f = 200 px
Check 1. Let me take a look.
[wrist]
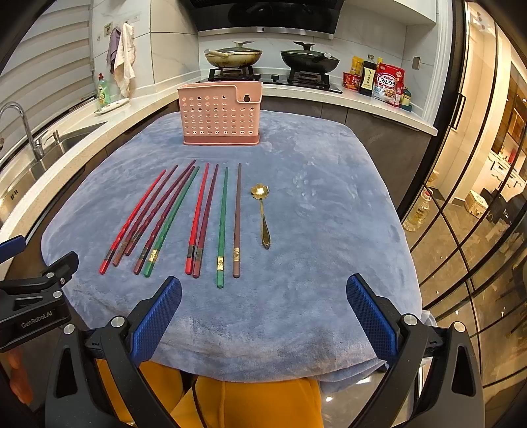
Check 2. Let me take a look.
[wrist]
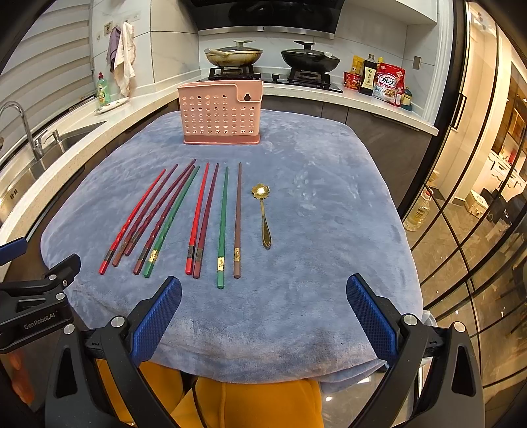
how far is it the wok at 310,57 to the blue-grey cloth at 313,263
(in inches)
38.8 inches
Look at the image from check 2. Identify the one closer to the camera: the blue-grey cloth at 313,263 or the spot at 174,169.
the blue-grey cloth at 313,263
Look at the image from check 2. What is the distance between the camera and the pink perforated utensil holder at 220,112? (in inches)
15.3 inches
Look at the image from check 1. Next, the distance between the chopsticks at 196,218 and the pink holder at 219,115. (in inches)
9.8 inches
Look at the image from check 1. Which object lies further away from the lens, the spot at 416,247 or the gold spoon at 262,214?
the spot at 416,247
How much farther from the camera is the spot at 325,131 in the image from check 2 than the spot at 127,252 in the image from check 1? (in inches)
12.2 inches
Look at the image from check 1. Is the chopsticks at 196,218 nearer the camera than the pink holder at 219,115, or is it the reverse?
the chopsticks
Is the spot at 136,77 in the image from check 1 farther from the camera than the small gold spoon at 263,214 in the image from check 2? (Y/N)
Y
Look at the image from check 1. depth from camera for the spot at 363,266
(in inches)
9.8 inches
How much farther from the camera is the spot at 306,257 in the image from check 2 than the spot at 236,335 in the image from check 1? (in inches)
2.7 inches
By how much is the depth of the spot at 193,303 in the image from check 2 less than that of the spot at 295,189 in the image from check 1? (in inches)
5.7 inches
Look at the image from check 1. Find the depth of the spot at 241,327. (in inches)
7.4 inches
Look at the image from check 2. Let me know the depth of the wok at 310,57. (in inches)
29.0 inches
